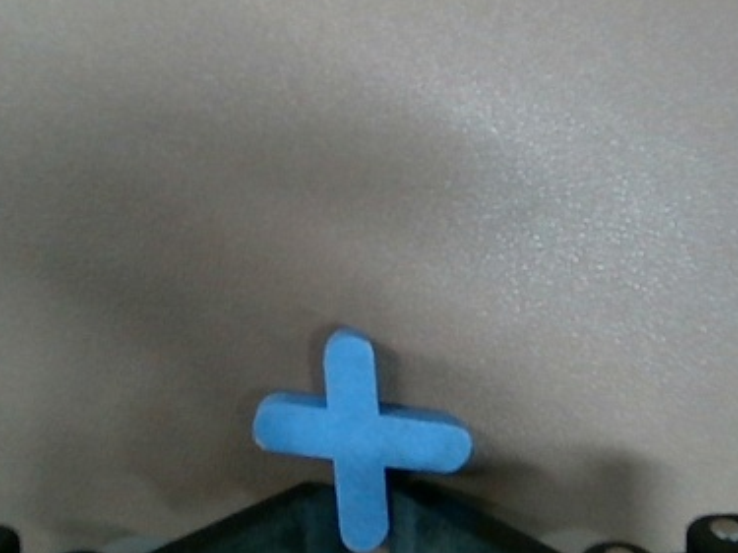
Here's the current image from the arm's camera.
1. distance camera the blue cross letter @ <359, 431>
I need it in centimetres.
13.1cm
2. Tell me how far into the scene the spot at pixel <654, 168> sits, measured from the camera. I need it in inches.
5.2in
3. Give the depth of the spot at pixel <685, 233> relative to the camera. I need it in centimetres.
13.3cm
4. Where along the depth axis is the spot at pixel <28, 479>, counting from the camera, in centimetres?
13.7cm
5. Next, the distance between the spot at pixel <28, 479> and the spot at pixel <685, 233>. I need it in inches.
4.8in
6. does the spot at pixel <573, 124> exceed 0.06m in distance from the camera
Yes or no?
yes
